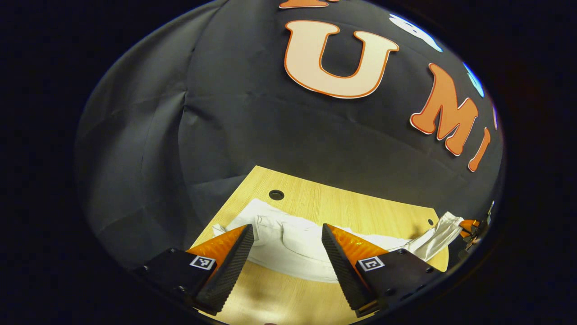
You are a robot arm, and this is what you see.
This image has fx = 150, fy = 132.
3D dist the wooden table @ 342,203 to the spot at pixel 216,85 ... 64 cm
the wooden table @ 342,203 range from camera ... 53 cm
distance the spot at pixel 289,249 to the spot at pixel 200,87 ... 57 cm
